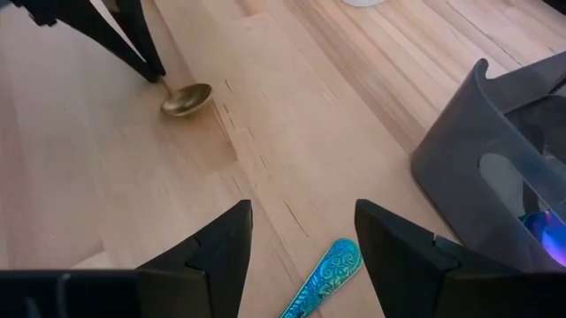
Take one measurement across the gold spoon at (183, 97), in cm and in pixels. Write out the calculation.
Real size: about 2.3 cm
Opposite edges: (180, 116), (185, 87)
Apparent size = sqrt((185 - 180)^2 + (116 - 87)^2) = 29 px
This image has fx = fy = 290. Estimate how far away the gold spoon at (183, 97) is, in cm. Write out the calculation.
Depth = focal length * real size / apparent size = 290 * 2.3 / 29 = 23.0 cm
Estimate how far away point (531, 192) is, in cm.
13.3
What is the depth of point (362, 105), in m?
0.23
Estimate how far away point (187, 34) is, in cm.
25.6
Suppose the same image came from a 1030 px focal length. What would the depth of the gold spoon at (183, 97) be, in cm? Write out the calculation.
Depth = focal length * real size / apparent size = 1030 * 2.3 / 29 = 81.7 cm
